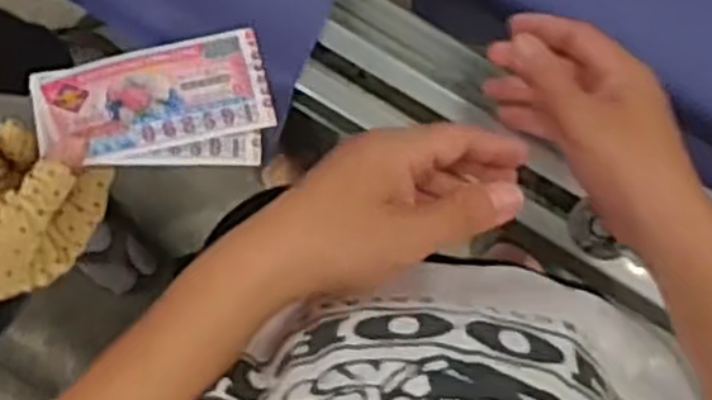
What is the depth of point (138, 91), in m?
0.504
